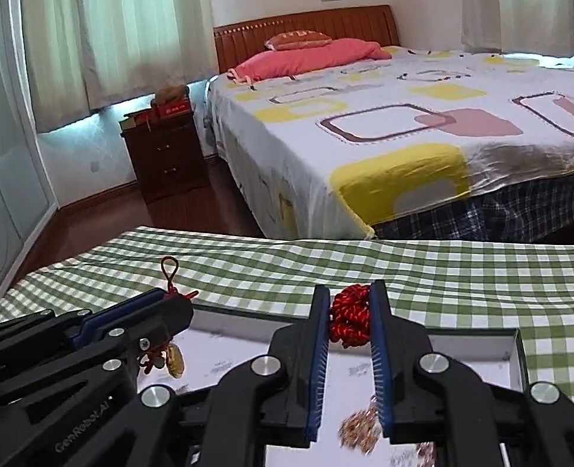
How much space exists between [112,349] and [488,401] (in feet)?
0.399

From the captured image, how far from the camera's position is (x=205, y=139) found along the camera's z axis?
7.827 ft

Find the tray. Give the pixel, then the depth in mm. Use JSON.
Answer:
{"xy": [511, 352], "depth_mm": 236}

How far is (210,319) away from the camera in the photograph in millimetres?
352

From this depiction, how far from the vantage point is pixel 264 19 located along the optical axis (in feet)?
7.137

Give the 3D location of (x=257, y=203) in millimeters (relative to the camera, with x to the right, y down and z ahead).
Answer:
(-89, -90, 1091)

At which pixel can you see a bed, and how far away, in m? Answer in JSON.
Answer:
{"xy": [419, 132], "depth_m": 0.572}

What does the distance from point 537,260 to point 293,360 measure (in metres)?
0.406

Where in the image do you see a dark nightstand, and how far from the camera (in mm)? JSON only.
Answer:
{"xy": [165, 153], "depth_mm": 2059}

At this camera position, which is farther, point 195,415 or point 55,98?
point 55,98

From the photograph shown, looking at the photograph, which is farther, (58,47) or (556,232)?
(58,47)

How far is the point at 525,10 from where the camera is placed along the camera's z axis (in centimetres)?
117.3

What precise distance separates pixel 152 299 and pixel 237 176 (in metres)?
1.327

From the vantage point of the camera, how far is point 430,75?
1.127 meters

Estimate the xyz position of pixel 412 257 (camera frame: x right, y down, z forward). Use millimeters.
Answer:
(153, 30, 423)

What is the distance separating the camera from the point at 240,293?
0.412 m

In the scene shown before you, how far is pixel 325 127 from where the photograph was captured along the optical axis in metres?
0.681

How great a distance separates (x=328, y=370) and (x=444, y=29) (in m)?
2.374

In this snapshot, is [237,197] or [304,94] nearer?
[304,94]

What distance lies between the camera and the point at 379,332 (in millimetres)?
90
